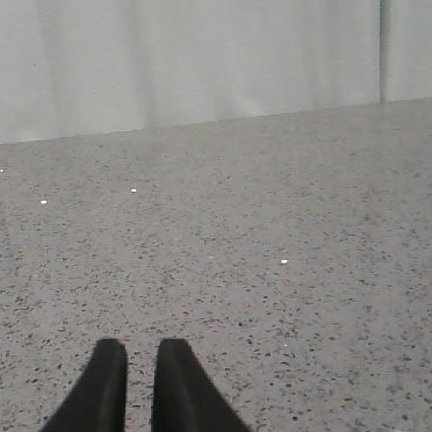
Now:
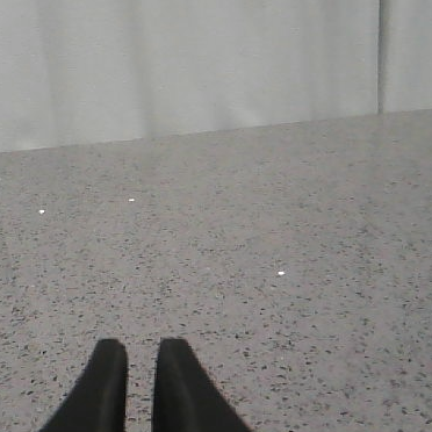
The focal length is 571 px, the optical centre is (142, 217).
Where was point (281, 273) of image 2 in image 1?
[284, 261]
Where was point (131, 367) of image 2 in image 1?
[135, 357]
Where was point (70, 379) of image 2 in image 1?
[74, 366]
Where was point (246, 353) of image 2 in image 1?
[250, 341]
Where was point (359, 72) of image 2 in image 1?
[361, 61]
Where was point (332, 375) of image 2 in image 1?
[336, 362]
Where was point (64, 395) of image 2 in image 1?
[68, 384]
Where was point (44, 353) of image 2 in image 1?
[48, 342]
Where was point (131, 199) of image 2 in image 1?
[133, 189]
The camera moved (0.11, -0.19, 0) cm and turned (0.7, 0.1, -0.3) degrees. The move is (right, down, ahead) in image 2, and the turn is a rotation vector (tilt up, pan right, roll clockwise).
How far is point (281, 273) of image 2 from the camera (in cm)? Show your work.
Same point in image 1: (284, 261)
Lens distortion: small
Corrected for the turn = (284, 261) rotated by (-0.7, -0.1, 0.3) degrees = (283, 269)
Shift in y = 269 - 273 = -4 px, too small to triangulate
Depth by eye ≈ 33.0 cm
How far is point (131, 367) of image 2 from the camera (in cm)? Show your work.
Same point in image 1: (135, 357)
Lens distortion: small
Corrected for the turn = (135, 357) rotated by (-0.7, -0.1, 0.3) degrees = (133, 364)
Shift in y = 364 - 367 = -3 px, too small to triangulate
Depth by eye ≈ 26.4 cm
